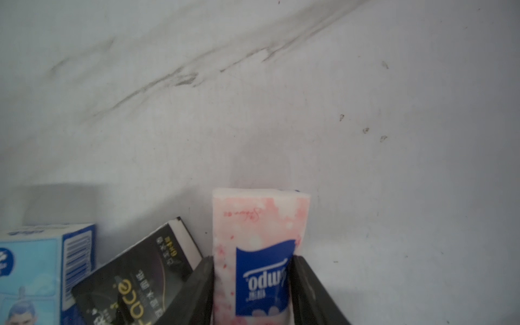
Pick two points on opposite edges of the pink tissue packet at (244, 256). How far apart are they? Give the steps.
Real size ≈ 3.6 cm
Edge pixels: (213, 256), (292, 256)
Size in pixels = 292 - 213 = 79 px
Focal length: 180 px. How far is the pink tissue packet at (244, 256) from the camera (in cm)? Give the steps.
Depth = focal length · real size / size in pixels = 180 · 3.6 / 79 = 8.2 cm
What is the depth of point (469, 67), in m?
0.124
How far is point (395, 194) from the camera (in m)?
0.120
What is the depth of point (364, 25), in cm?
12.6
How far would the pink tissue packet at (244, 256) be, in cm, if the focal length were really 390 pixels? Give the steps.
Depth = focal length · real size / size in pixels = 390 · 3.6 / 79 = 17.8 cm
